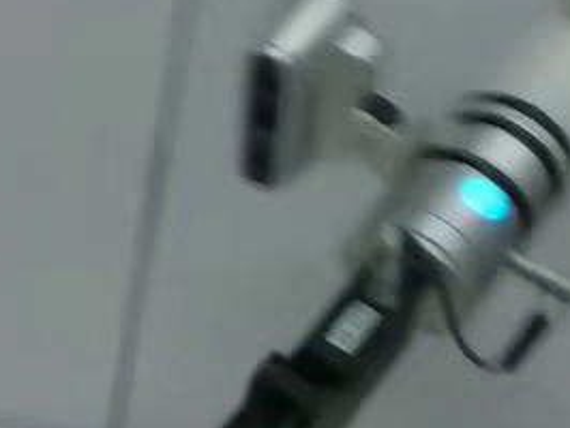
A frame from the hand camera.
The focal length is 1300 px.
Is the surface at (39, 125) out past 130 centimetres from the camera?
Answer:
No
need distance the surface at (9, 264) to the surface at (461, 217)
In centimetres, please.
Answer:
It's about 38.0 centimetres.
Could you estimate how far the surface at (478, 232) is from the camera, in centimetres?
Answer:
Maybe 54.9 centimetres.
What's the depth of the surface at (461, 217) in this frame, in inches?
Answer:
21.6 inches from the camera.
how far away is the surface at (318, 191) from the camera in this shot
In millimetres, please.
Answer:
The camera is 813 millimetres from the surface at (318, 191).
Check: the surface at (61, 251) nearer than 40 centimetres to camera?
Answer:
No
